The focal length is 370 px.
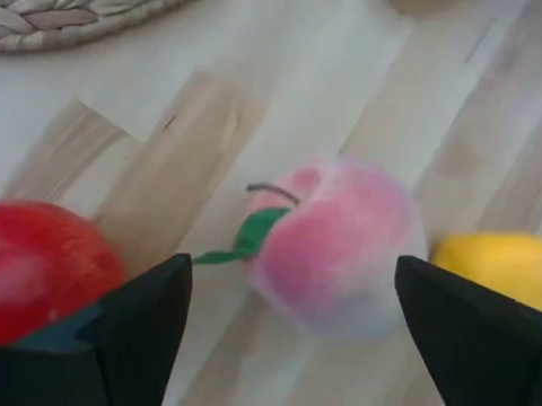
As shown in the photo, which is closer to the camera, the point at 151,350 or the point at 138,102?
the point at 151,350

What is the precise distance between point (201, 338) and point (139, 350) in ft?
0.421

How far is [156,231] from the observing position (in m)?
0.188

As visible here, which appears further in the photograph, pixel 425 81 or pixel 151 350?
pixel 425 81

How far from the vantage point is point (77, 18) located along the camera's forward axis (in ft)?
0.570

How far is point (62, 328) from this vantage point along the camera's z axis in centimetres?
6.1

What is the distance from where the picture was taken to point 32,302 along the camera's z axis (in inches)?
4.74

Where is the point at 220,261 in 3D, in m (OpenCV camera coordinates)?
(-0.026, 0.030, 0.188)

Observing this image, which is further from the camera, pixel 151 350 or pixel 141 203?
pixel 141 203

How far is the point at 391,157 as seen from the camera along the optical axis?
0.202 metres

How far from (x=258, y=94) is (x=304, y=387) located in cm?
16.0

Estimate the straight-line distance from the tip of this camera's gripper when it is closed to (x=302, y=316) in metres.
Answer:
0.036

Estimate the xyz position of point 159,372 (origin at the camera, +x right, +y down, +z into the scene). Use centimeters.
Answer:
(-2.5, 3.8, 8.1)

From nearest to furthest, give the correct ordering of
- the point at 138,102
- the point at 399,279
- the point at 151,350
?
1. the point at 151,350
2. the point at 399,279
3. the point at 138,102

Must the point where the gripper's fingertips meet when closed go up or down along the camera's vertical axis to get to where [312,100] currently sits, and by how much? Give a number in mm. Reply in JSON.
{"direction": "up", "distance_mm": 75}

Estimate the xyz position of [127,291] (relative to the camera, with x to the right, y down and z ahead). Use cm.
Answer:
(-3.1, 1.9, 7.8)

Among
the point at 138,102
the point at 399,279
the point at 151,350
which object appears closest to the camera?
the point at 151,350

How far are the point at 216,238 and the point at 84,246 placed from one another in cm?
6.8

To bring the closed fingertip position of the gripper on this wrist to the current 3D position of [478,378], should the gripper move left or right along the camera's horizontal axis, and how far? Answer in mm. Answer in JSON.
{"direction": "right", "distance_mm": 34}

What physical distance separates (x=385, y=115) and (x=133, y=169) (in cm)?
13.8

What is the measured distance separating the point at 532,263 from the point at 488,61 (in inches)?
4.53

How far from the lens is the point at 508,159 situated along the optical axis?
8.27 inches

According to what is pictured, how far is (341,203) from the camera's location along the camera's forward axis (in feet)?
0.445

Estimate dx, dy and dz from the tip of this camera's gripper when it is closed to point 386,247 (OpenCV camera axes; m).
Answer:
(0.035, -0.004, 0.027)

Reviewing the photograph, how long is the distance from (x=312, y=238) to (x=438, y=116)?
0.124 meters

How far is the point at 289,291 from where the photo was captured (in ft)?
0.443

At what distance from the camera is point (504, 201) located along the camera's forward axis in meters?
0.210
